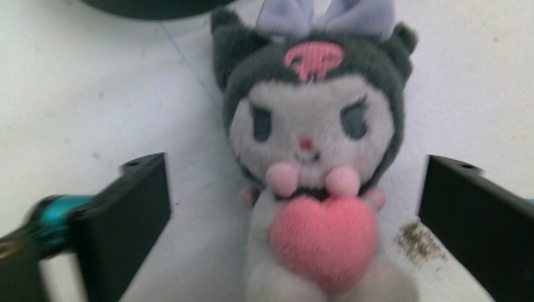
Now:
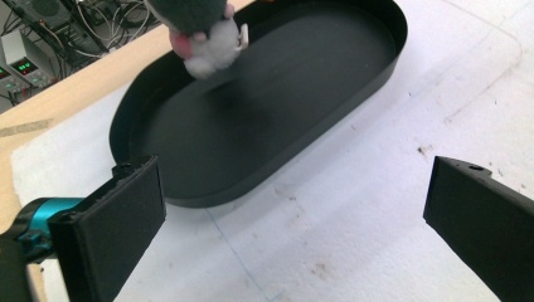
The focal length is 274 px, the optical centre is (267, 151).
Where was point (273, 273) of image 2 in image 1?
hidden
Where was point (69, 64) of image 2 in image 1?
out of view
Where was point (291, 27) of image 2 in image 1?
out of view
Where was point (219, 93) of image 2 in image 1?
out of view
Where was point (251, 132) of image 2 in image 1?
out of view
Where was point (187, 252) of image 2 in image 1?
[131, 76]
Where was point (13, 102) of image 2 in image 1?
out of view
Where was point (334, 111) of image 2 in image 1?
out of view
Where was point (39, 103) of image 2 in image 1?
out of view
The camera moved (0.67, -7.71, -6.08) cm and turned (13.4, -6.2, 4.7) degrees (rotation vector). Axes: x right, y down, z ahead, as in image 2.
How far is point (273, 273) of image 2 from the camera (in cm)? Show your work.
Same point in image 1: hidden, so can't triangulate
Depth: about 19.7 cm
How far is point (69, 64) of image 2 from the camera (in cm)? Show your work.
Same point in image 1: out of view, so can't triangulate
Depth: about 118.4 cm
